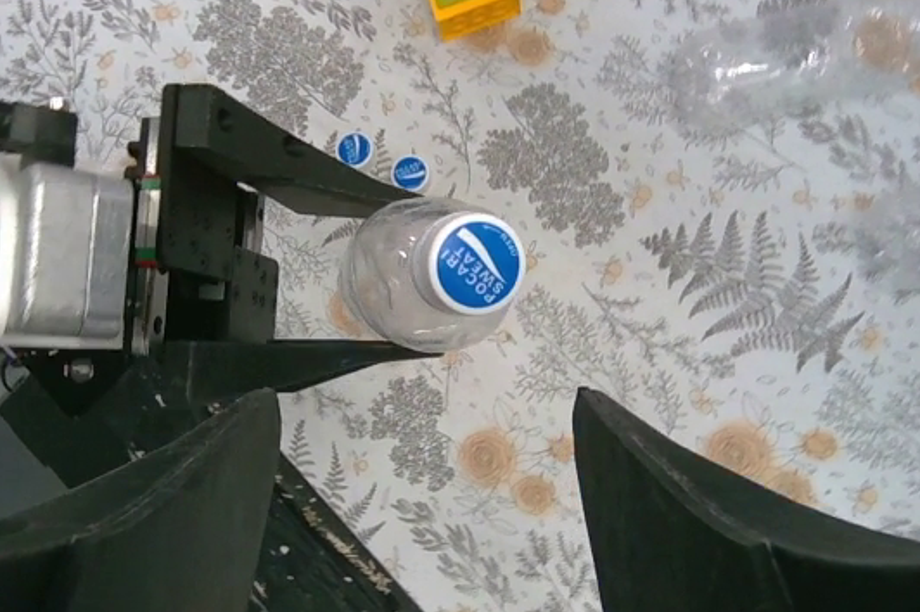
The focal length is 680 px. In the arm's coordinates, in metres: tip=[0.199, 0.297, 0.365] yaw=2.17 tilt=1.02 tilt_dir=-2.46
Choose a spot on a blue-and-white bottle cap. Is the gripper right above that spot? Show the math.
Blue-and-white bottle cap: pixel (476, 253)
Spot straight below the gripper: (499, 411)
Gap right in the image ~ 0.009 m (as if seen from straight overhead; perspective puts the point's pixel left of the landing spot)
Gap up in the image ~ 0.043 m
Image right, in the arm's axes = (cos(yaw), sin(yaw)) = (cos(2.17), sin(2.17)) = (-0.564, 0.826)
Image up, in the arm's axes = (-sin(yaw), cos(yaw)) = (-0.826, -0.564)
Move = gap right * image right + gap up * image up = 0.009 * (-0.564, 0.826) + 0.043 * (-0.826, -0.564) = (-0.041, -0.017) m
Goal = tip + move = (0.199, 0.297) + (-0.041, -0.017) = (0.158, 0.280) m
Length of the move = sqrt((-0.041)**2 + (-0.017)**2) = 0.044 m
Lined up (within 0.02 m)? 0.044 >= 0.02, so no
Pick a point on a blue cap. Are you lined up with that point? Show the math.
Blue cap: pixel (410, 170)
Spot straight below the gripper: (499, 411)
Gap right in the image ~ -0.063 m
Gap up in the image ~ 0.177 m
Image right, in the arm's axes = (cos(yaw), sin(yaw)) = (cos(2.17), sin(2.17)) = (-0.564, 0.826)
Image up, in the arm's axes = (-sin(yaw), cos(yaw)) = (-0.826, -0.564)
Move = gap right * image right + gap up * image up = -0.063 * (-0.564, 0.826) + 0.177 * (-0.826, -0.564) = (-0.111, -0.152) m
Goal = tip + move = (0.199, 0.297) + (-0.111, -0.152) = (0.088, 0.145) m
Length of the move = sqrt((-0.111)**2 + (-0.152)**2) = 0.188 m
Lined up (within 0.02 m)? 0.188 >= 0.02, so no
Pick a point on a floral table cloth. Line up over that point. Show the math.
Floral table cloth: pixel (825, 395)
Spot straight below the gripper: (499, 411)
Gap right in the image ~ 0.224 m
Gap up in the image ~ 0.012 m
Image right, in the arm's axes = (cos(yaw), sin(yaw)) = (cos(2.17), sin(2.17)) = (-0.564, 0.826)
Image up, in the arm's axes = (-sin(yaw), cos(yaw)) = (-0.826, -0.564)
Move = gap right * image right + gap up * image up = 0.224 * (-0.564, 0.826) + 0.012 * (-0.826, -0.564) = (-0.136, 0.178) m
Goal = tip + move = (0.199, 0.297) + (-0.136, 0.178) = (0.063, 0.475) m
Length of the move = sqrt((-0.136)**2 + 0.178**2) = 0.224 m
Lined up before moving (within 0.02 m)? 0.224 >= 0.02, so no
